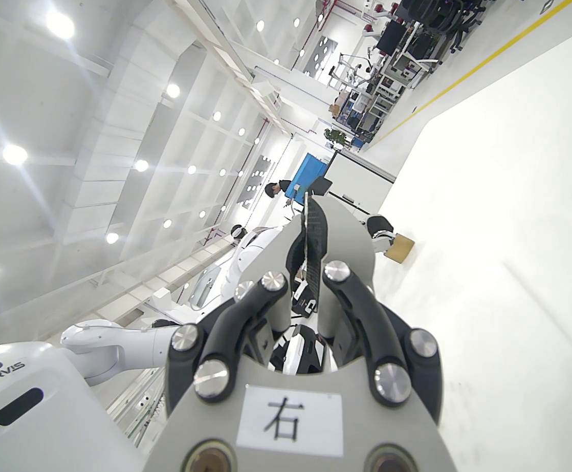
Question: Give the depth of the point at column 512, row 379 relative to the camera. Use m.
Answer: I'd estimate 0.160 m.

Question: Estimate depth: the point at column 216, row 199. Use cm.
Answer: Roughly 588.9 cm.

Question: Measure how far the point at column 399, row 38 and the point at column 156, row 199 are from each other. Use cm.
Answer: 504.7 cm or so.

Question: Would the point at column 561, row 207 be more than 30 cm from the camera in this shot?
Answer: No.

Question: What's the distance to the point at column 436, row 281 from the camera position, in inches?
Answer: 11.7 in.

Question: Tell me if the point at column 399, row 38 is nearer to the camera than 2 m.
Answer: No.

